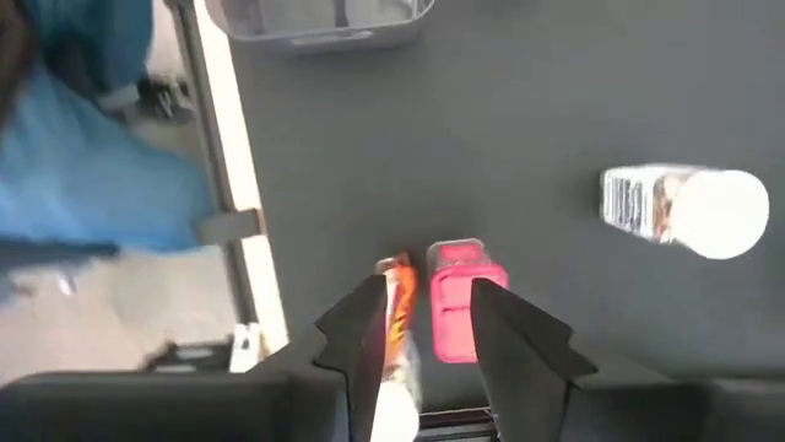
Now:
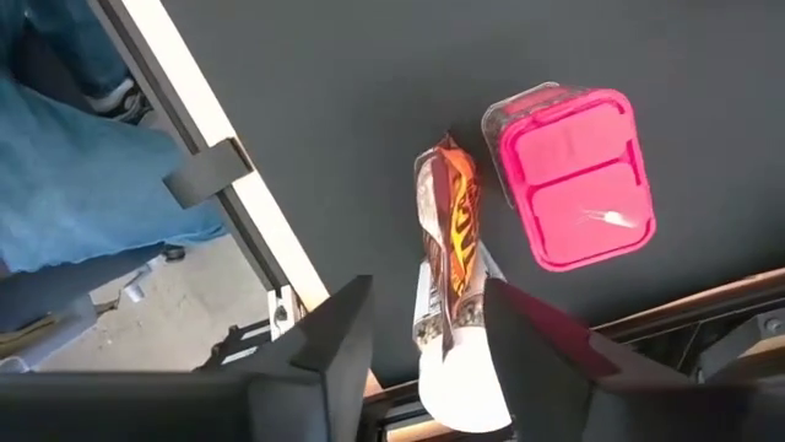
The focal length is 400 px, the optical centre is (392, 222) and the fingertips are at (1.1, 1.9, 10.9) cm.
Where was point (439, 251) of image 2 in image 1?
[386, 327]
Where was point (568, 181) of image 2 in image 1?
[466, 311]
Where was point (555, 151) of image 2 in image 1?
[462, 292]
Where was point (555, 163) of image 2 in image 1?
[461, 299]
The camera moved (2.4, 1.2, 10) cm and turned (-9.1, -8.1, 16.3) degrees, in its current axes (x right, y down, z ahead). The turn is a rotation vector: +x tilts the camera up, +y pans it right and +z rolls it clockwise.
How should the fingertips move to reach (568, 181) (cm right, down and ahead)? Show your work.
Same point in image 1: (466, 311)
Lens distortion: small
Corrected for the turn = (466, 311) rotated by (9.1, 8.1, -16.3) degrees = (538, 216)
Parallax in y = 216 - 181 = 35 px
Pixels from centre = 216 - 222 = -6 px
Depth = (focal length · move down - pixels from centre · move ahead) / parallax = (400 · 1.2 - (-6) · 10) / 35 = (480 - (-60)) / 35 = 540 / 35 = 15.4 cm
Right of the camera = (x - centre x) · depth / focal length = (568 - 392) · 15.4 / 400 = 6.8 cm
Down from the camera = (y - centre y) · depth / focal length = (181 - 222) · 15.4 / 400 = -1.6 cm
Offset = (right, down, depth) - fingertips = (6.8, -1.6, 15.4) - (1.1, 1.9, 10.9) = (5.7, -3.5, 4.5) cm
If I closed now, would that point be between the fingertips? no
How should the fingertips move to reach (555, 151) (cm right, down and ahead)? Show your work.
Same point in image 1: (462, 292)
Lens distortion: small
Corrected for the turn = (462, 292) rotated by (9.1, 8.1, -16.3) degrees = (529, 199)
Parallax in y = 199 - 151 = 48 px
Pixels from centre = 199 - 222 = -23 px
Depth = (focal length · move down - pixels from centre · move ahead) / parallax = (400 · 1.2 - (-23) · 10) / 48 = (480 - (-230)) / 48 = 710 / 48 = 14.8 cm
Right of the camera = (x - centre x) · depth / focal length = (555 - 392) · 14.8 / 400 = 6.0 cm
Down from the camera = (y - centre y) · depth / focal length = (151 - 222) · 14.8 / 400 = -2.6 cm
Offset = (right, down, depth) - fingertips = (6.0, -2.6, 14.8) - (1.1, 1.9, 10.9) = (4.9, -4.5, 3.9) cm
If I closed now, would that point be between the fingertips? no
